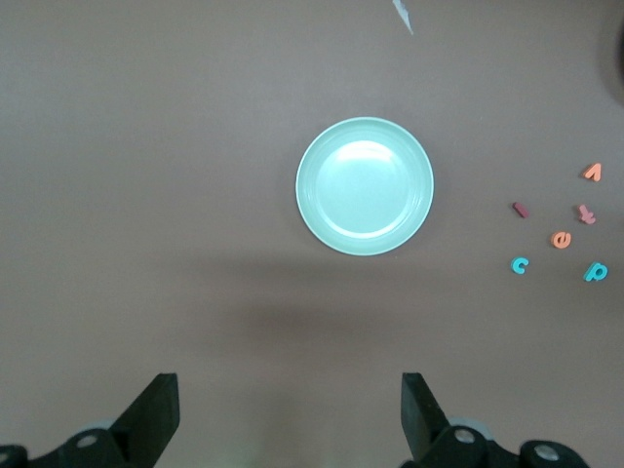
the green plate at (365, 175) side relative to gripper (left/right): right
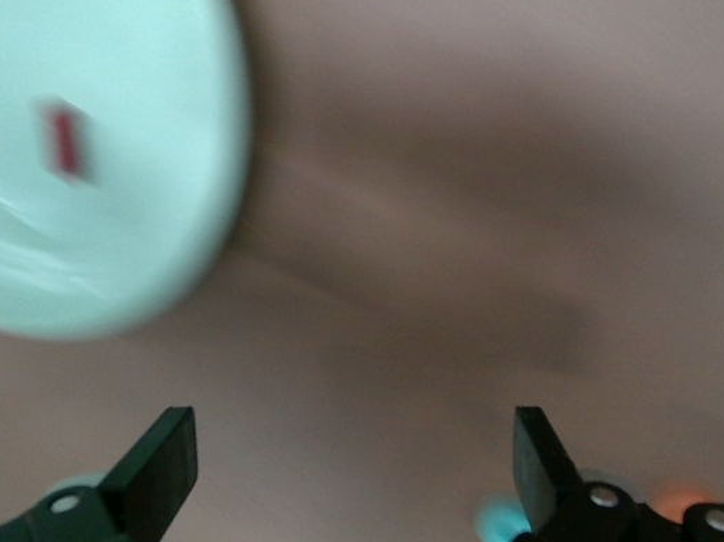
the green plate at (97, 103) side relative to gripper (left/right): left
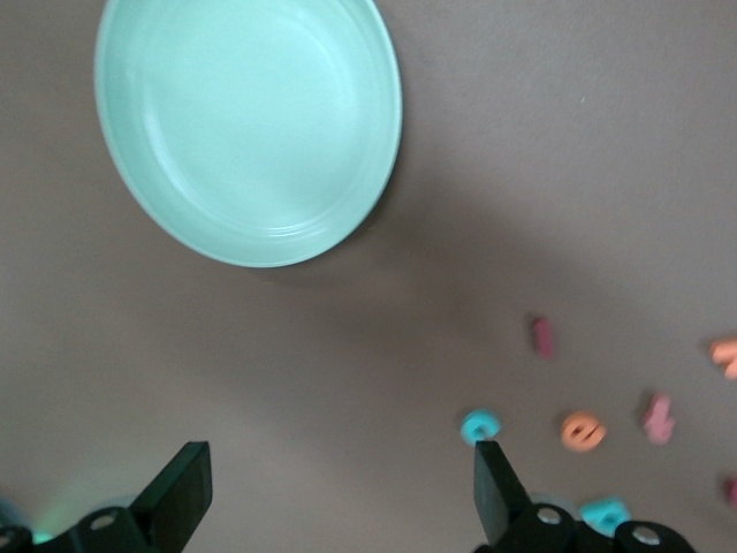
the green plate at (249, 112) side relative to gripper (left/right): left
